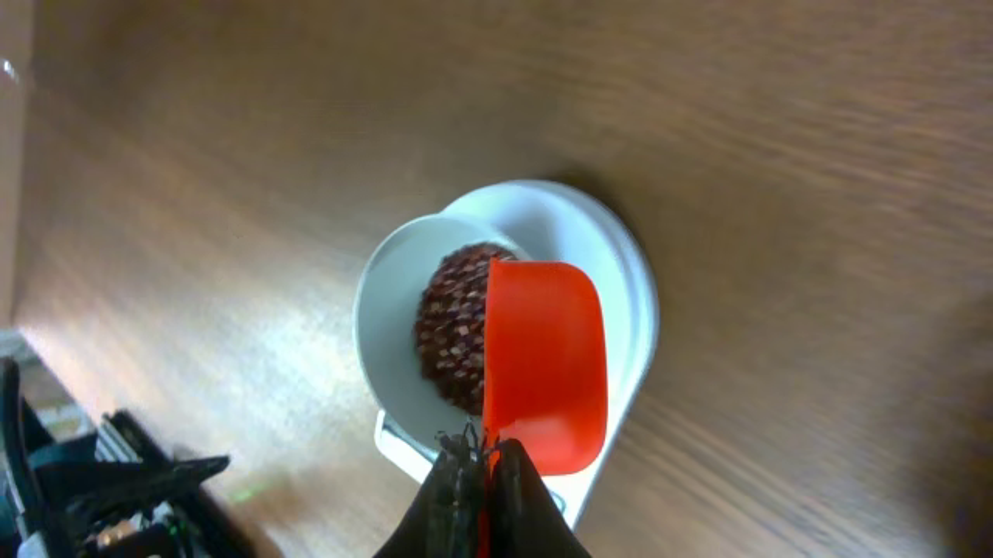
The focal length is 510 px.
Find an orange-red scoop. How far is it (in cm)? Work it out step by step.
Position in the image: (546, 347)
Edges: (485, 366), (605, 369)
Apparent size = √((605 - 485)² + (369 - 366)²) = 120 px
True size ≈ 2.6 cm
Depth = focal length × true size / apparent size = 510 × 2.6 / 120 = 11.1 cm
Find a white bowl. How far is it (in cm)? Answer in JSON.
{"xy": [405, 261], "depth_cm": 28.0}
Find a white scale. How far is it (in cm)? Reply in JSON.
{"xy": [553, 219], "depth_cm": 26.3}
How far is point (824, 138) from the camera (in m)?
0.233
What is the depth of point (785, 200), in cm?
24.2
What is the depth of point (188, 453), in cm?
54.2
